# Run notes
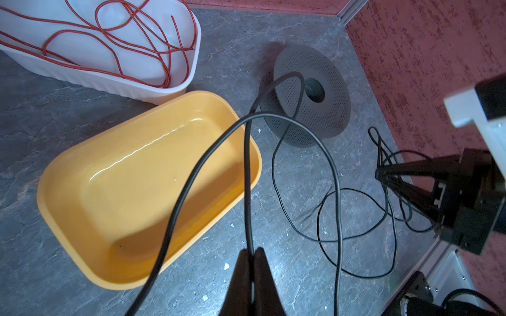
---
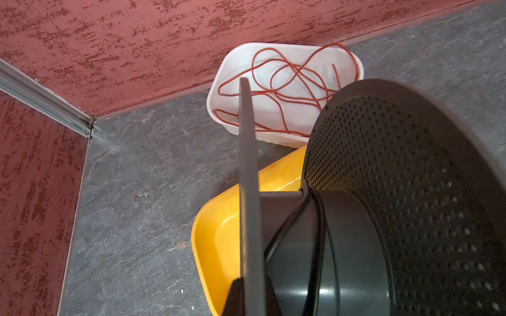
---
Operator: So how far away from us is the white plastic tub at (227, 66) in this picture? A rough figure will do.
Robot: Maybe 44 cm.
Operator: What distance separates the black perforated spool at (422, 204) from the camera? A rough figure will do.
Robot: Close to 9 cm.
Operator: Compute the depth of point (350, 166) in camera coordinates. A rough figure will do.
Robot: About 13 cm.
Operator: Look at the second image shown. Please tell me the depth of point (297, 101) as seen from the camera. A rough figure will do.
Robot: I'd estimate 43 cm.
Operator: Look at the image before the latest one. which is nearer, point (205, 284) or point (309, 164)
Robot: Point (205, 284), it seems.
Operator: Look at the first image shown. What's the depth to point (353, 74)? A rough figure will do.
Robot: That's 55 cm.
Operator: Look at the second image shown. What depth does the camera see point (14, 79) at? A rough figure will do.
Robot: Close to 44 cm.
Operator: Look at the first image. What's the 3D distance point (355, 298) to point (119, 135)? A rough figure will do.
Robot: approx 51 cm
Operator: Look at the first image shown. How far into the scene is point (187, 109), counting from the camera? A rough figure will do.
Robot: The camera is 29 cm from point (187, 109).
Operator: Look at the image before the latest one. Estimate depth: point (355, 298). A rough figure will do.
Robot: That's 37 cm.
